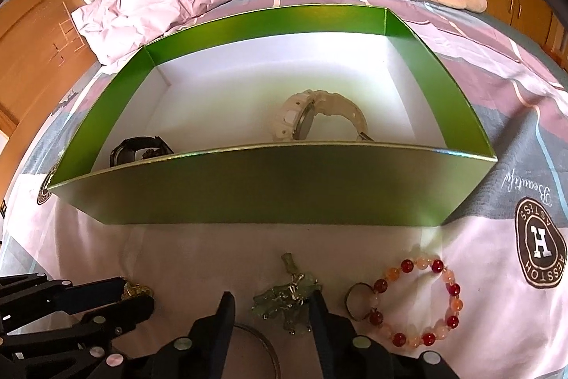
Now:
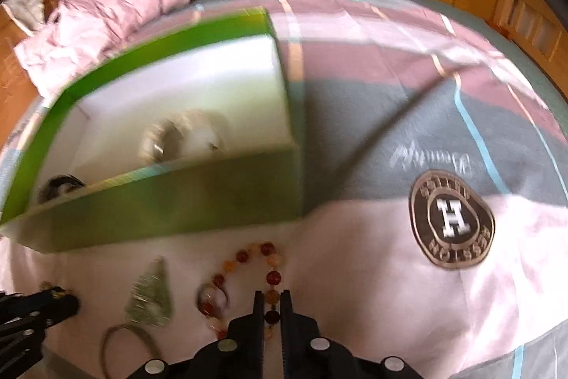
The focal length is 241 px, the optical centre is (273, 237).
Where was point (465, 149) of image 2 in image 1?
[546, 181]
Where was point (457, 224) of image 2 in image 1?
[543, 249]
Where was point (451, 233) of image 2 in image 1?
[539, 256]
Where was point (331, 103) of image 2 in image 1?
hidden
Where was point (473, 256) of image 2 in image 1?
[553, 278]
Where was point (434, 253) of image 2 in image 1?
[528, 272]
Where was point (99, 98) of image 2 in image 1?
[184, 65]
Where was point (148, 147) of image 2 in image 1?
[290, 118]
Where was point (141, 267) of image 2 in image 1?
[263, 257]
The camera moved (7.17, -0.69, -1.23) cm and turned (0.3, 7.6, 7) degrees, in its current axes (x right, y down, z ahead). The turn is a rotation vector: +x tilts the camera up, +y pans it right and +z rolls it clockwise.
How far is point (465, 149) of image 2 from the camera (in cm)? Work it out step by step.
Match in image 1: (546, 181)
Lens distortion: too large to triangulate
Depth by eye ≈ 16.2 cm
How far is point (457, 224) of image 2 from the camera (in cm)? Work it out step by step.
Match in image 1: (543, 249)
Lens distortion: too large to triangulate
Depth by eye ≈ 14.0 cm
